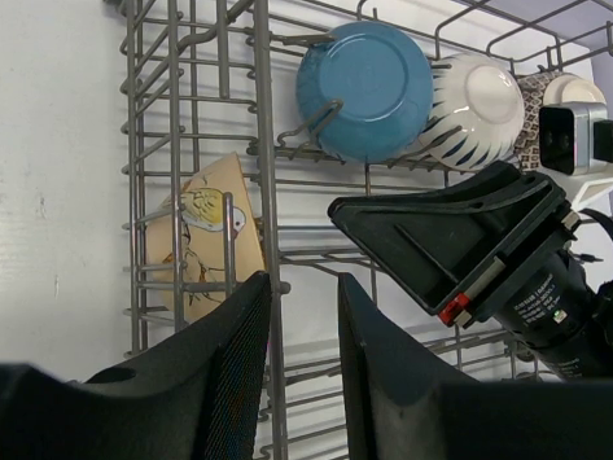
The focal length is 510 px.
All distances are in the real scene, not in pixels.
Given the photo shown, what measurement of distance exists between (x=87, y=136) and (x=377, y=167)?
26.6 cm

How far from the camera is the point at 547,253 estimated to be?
272 millimetres

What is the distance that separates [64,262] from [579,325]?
0.346 m

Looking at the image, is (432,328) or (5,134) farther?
(432,328)

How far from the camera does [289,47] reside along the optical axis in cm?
47.6

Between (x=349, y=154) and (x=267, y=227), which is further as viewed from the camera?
(x=349, y=154)

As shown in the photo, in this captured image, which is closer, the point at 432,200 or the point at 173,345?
the point at 173,345

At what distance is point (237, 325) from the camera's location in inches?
4.05

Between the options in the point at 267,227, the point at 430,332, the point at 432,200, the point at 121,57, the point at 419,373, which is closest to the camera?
the point at 419,373

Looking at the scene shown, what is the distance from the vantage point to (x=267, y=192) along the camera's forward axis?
0.188 metres

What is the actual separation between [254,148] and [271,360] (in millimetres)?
266

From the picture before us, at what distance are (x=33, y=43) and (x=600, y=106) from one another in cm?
39.0

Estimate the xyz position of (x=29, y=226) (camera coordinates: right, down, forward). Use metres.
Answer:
(-0.194, -0.003, 0.360)

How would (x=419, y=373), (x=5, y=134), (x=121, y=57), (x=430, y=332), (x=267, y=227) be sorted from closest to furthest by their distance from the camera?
(x=419, y=373), (x=267, y=227), (x=5, y=134), (x=121, y=57), (x=430, y=332)

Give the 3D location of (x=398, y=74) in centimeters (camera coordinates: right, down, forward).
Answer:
(7.1, -12.0, 38.6)

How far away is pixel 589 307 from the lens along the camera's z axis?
0.293 meters

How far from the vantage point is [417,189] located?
0.533 meters

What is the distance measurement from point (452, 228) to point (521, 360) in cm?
38.7

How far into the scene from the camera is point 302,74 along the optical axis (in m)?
0.406

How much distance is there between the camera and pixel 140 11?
0.386 m

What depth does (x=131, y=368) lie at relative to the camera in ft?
0.260

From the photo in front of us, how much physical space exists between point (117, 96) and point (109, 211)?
0.301ft

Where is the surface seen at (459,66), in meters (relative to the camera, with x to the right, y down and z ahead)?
(0.136, -0.145, 0.443)
